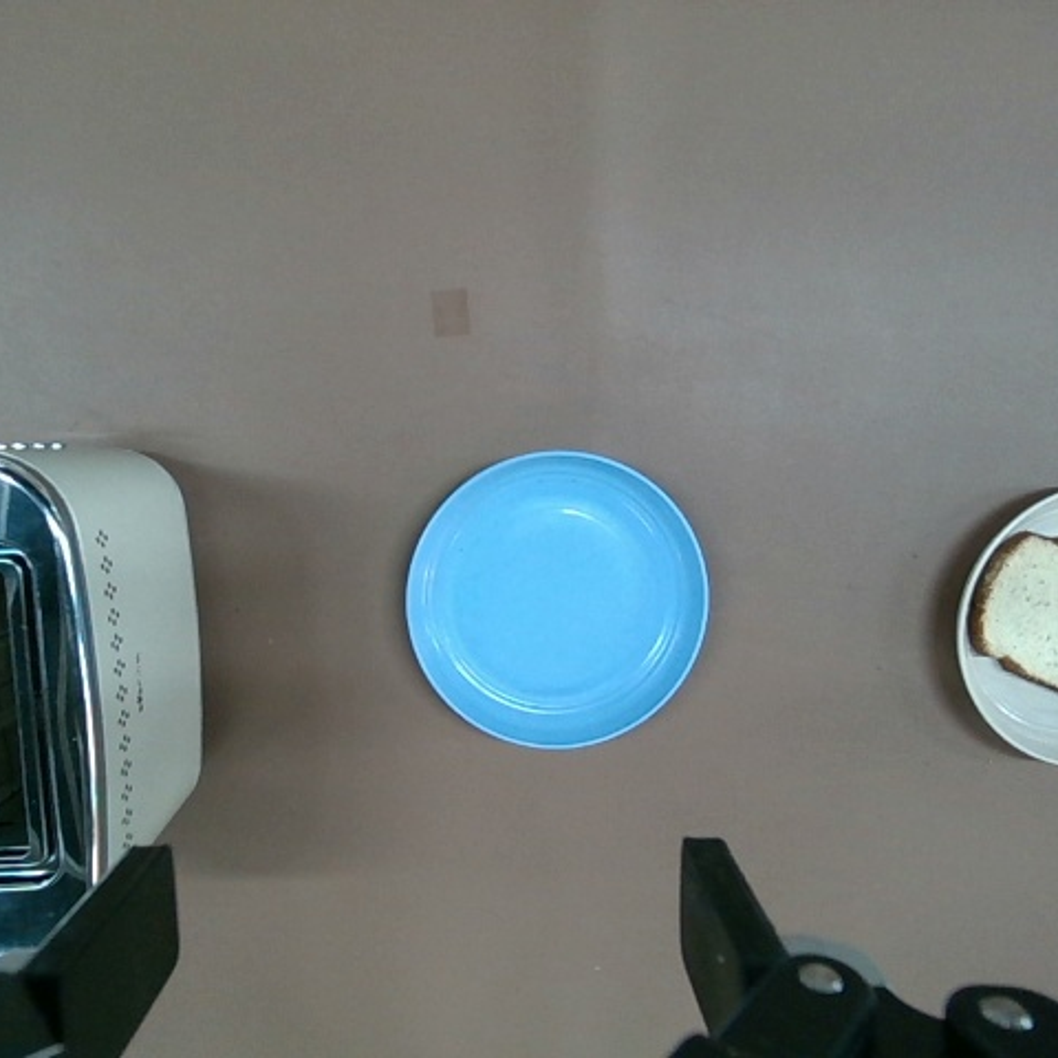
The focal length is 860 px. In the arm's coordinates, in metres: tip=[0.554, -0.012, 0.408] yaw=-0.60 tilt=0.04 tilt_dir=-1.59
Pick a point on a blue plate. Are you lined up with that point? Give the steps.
Blue plate: pixel (556, 583)
Spot straight below the gripper: (457, 556)
Error right in the picture ~ 0.066 m
Error up in the picture ~ -0.020 m
Picture right, in the arm's axes = (cos(yaw), sin(yaw)) = (cos(-0.60), sin(-0.60)) = (0.825, -0.565)
Picture up, in the arm's axes = (-sin(yaw), cos(yaw)) = (0.565, 0.825)
Move = error right * picture right + error up * picture up = 0.066 * (0.825, -0.565) + (-0.020) * (0.565, 0.825) = (0.043, -0.054) m
New position = tip + move = (0.554, -0.012) + (0.043, -0.054) = (0.597, -0.066) m
Length of the move = sqrt(0.043**2 + (-0.054)**2) = 0.069 m
Lined up (within 0.02 m)? 0.069 >= 0.02, so no
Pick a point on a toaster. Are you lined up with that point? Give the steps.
Toaster: pixel (27, 563)
Spot straight below the gripper: (457, 556)
Error right in the picture ~ -0.194 m
Error up in the picture ~ 0.026 m
Picture right, in the arm's axes = (cos(yaw), sin(yaw)) = (cos(-0.60), sin(-0.60)) = (0.825, -0.565)
Picture up, in the arm's axes = (-sin(yaw), cos(yaw)) = (0.565, 0.825)
Move = error right * picture right + error up * picture up = -0.194 * (0.825, -0.565) + 0.026 * (0.565, 0.825) = (-0.145, 0.131) m
New position = tip + move = (0.554, -0.012) + (-0.145, 0.131) = (0.409, 0.119) m
Length of the move = sqrt((-0.145)**2 + 0.131**2) = 0.195 m
Lined up (within 0.02 m)? 0.195 >= 0.02, so no
